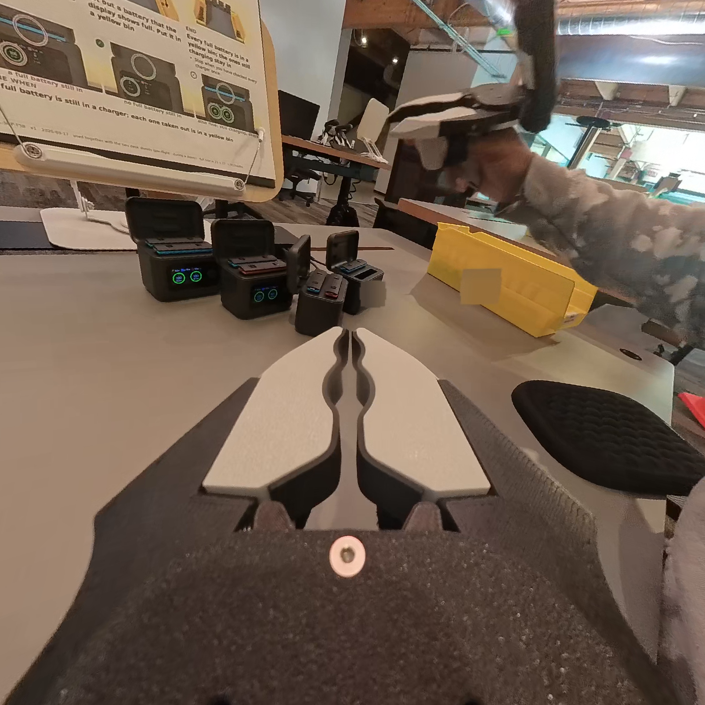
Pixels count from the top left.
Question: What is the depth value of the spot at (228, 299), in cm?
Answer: Around 32.4 centimetres.

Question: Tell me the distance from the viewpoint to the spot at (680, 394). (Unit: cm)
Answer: Around 189.4 centimetres.

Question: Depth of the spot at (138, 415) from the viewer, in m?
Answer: Around 0.202 metres.

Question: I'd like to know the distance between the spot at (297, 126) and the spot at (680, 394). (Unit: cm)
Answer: Around 308.2 centimetres.

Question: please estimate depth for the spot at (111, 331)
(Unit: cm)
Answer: Around 26.4 centimetres.

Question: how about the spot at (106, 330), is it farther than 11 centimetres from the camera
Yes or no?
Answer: Yes.

